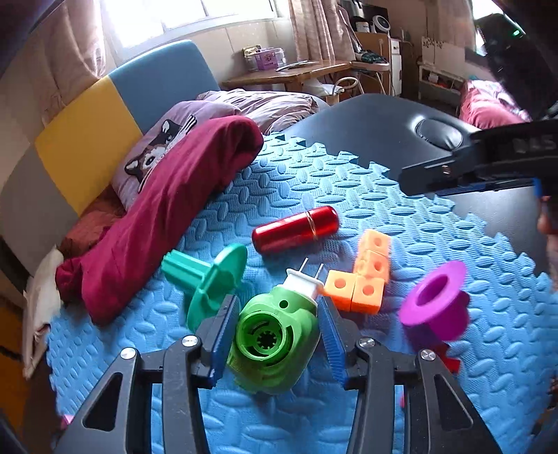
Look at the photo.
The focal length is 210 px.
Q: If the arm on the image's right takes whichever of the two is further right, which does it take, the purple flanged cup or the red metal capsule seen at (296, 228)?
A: the purple flanged cup
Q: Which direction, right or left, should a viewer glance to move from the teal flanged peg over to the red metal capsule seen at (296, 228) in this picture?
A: right
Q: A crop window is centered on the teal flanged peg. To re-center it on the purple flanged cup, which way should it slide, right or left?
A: right
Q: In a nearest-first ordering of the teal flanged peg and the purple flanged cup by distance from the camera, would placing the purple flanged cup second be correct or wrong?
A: wrong
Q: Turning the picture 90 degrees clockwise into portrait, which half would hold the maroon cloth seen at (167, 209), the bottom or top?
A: top
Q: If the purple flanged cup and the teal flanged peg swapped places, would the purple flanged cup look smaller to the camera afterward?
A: yes
